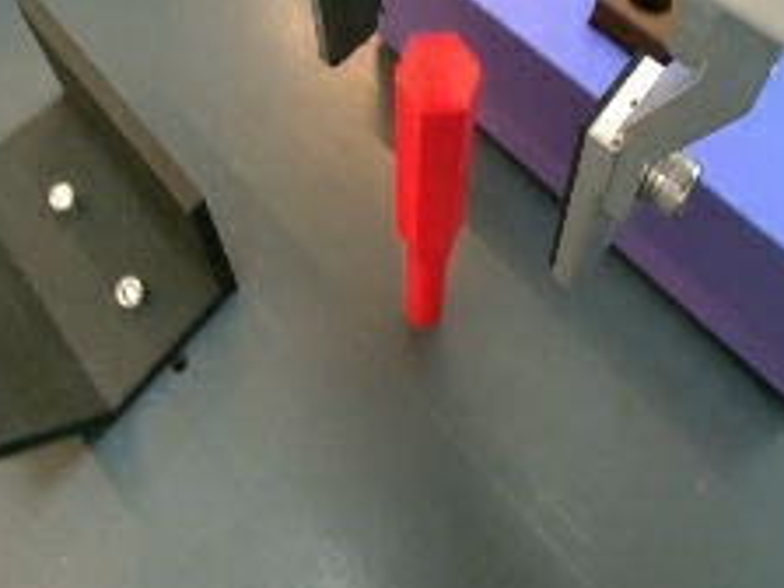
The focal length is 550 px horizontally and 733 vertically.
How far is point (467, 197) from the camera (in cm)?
24.7
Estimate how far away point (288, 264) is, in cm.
23.0
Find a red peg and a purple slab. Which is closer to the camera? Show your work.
Red peg: at (439, 78), depth ~ 14.0 cm
Purple slab: at (775, 253), depth ~ 18.0 cm
Depths: 14.0 < 18.0
Closer to the camera: red peg
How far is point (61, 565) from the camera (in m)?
0.182
